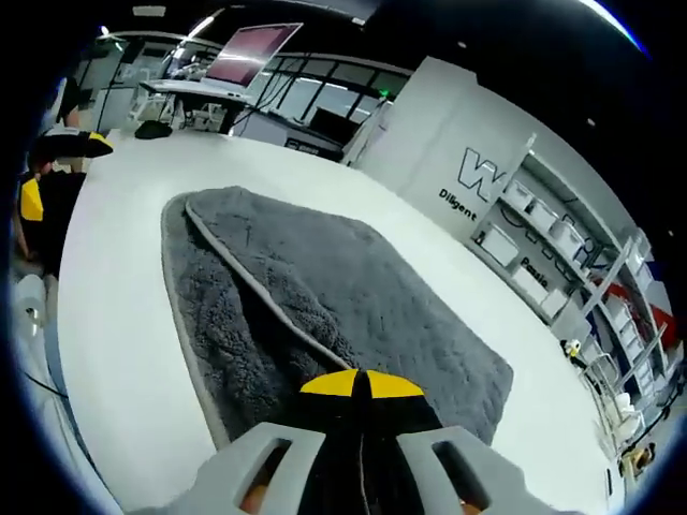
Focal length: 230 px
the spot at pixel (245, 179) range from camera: 32.2 cm.
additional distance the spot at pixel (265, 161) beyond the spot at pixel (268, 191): 13.0 cm.
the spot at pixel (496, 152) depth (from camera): 207.2 cm.
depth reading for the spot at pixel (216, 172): 28.9 cm.
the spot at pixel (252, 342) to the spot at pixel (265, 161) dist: 47.7 cm.
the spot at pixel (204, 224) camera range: 16.9 cm.
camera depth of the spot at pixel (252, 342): 11.7 cm.
